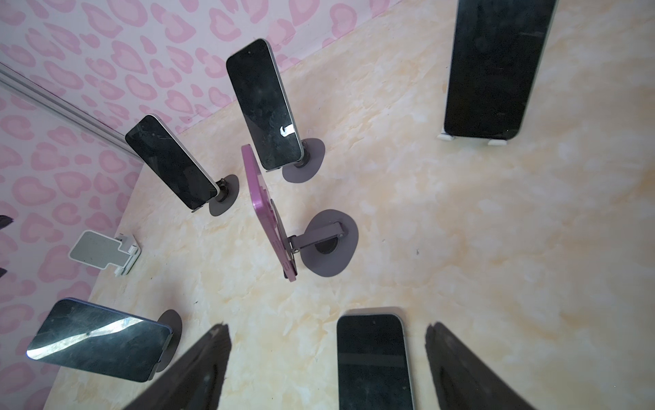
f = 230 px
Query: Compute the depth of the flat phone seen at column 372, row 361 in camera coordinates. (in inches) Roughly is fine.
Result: The flat phone seen at column 372, row 361 sits about 9 in away.
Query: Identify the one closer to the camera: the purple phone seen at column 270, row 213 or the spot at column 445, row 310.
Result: The purple phone seen at column 270, row 213 is closer to the camera.
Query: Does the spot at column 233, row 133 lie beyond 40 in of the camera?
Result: no
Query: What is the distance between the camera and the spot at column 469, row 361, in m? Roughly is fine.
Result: Close to 0.07 m.
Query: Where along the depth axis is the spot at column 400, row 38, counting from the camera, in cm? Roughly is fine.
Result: Approximately 39 cm.
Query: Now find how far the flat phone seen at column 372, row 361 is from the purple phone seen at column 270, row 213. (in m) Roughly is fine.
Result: My estimate is 0.17 m.
